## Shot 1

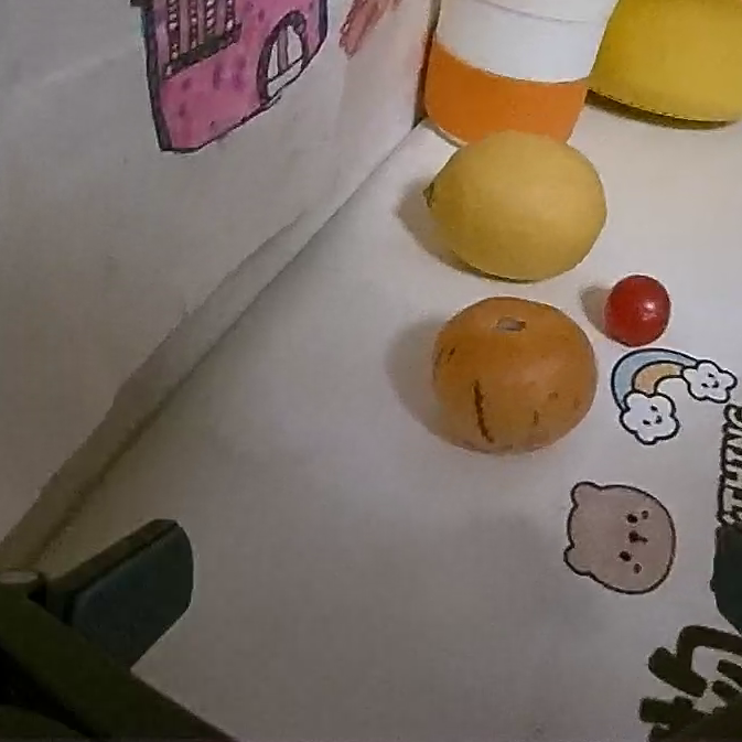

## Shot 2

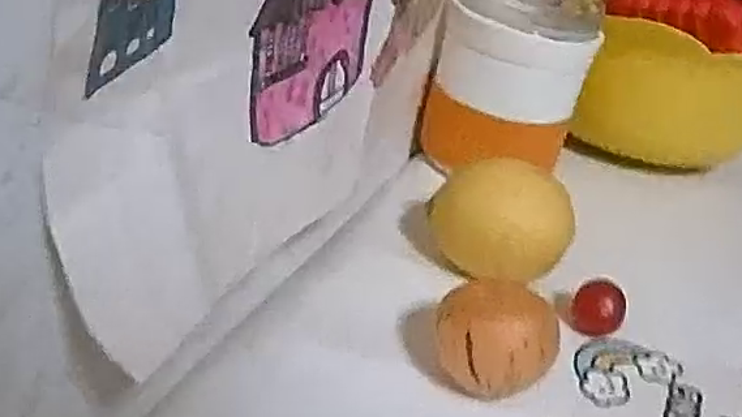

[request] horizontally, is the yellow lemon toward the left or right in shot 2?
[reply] right
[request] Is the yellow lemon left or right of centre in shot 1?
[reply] right
